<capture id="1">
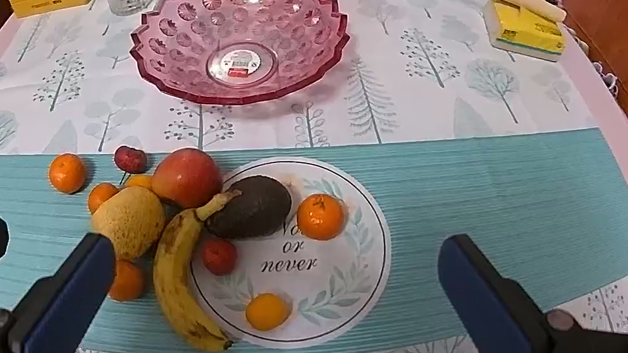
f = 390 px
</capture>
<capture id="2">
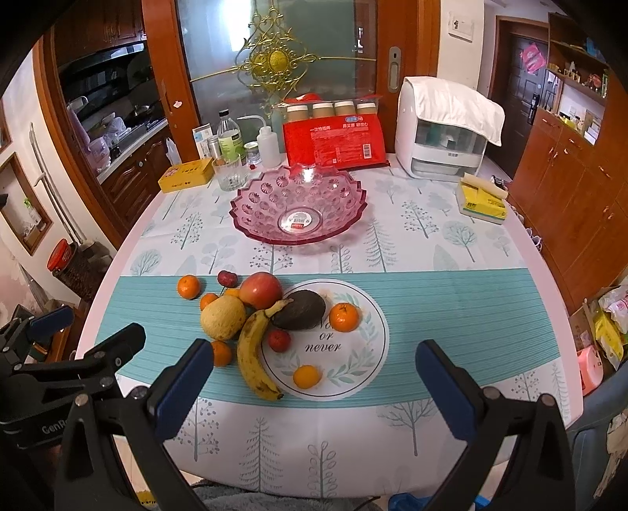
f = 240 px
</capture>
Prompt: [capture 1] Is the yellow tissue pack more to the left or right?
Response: right

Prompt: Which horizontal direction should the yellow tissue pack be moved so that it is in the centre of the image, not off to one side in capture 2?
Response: right

